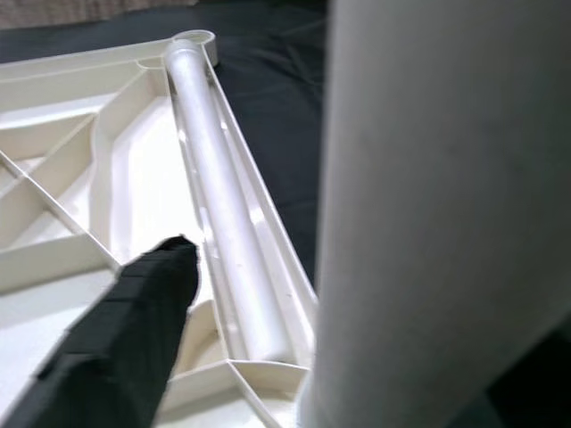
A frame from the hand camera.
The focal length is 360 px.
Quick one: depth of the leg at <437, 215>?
about 4.4 cm
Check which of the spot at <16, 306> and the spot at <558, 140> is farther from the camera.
the spot at <16, 306>
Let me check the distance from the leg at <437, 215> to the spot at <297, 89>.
about 40.2 cm
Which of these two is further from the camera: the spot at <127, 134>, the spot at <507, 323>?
the spot at <127, 134>
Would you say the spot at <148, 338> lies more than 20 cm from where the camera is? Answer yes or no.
no
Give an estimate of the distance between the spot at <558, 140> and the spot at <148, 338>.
about 7.1 cm
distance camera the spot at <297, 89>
about 42.1 cm
